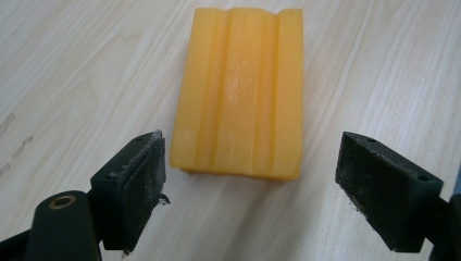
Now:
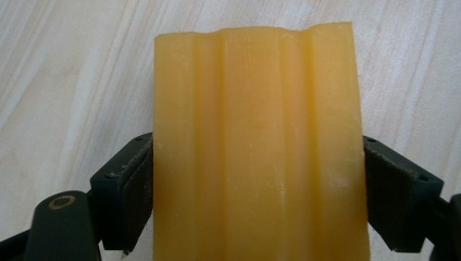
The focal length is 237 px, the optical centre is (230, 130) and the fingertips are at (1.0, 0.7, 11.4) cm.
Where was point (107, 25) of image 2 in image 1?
[167, 6]
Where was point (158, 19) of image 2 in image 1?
[202, 1]
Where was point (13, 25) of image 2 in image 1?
[108, 7]
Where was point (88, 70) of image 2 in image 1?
[147, 36]
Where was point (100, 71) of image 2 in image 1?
[155, 37]
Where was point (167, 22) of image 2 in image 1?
[208, 3]
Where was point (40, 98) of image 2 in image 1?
[112, 51]
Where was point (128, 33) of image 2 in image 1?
[178, 14]
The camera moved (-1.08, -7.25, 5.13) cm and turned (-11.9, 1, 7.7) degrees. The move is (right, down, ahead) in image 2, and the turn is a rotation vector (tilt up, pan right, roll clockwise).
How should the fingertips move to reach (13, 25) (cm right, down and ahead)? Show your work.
Same point in image 1: (108, 7)
Lens distortion: small
With the camera's turn undone = (108, 7) rotated by (11.9, -1, -7.7) degrees = (64, -44)
Parallax in y = -44 - 25 = -69 px
Pixels from centre = -44 - 130 = -174 px
Depth = (focal length * move down - pixels from centre * move ahead) / parallax = (237 * (-7.25) - (-174) * 5.13) / (-69) = (-1718.25 - (-892.62)) / (-69) = -825.63 / (-69) = 12.0 cm
Right of the camera = (x - centre x) * depth / focal length = (13 - 230) * 12.0 / 237 = -11.0 cm
Down from the camera = (y - centre y) * depth / focal length = (25 - 130) * 12.0 / 237 = -5.3 cm
From the fingertips = (right, down, depth) - fingertips = (-11.0, -5.3, 12.0) - (1.0, 0.7, 11.4) = (-12.0, -6.0, 0.6) cm
Between the fingers? no
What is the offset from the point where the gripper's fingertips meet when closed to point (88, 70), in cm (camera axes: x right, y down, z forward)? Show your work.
Same point in image 1: (147, 36)
Lens distortion: small
With the camera's turn undone = (147, 36) rotated by (11.9, -1, -7.7) degrees = (116, -13)
Parallax in y = -13 - 70 = -83 px
Pixels from centre = -13 - 130 = -143 px
Depth = (focal length * move down - pixels from centre * move ahead) / parallax = (237 * (-7.25) - (-143) * 5.13) / (-83) = (-1718.25 - (-733.59)) / (-83) = -984.66 / (-83) = 11.9 cm
Right of the camera = (x - centre x) * depth / focal length = (88 - 230) * 11.9 / 237 = -7.1 cm
Down from the camera = (y - centre y) * depth / focal length = (70 - 130) * 11.9 / 237 = -3.0 cm
From the fingertips = (right, down, depth) - fingertips = (-7.1, -3.0, 11.9) - (1.0, 0.7, 11.4) = (-8.1, -3.7, 0.5) cm
Between the fingers? no
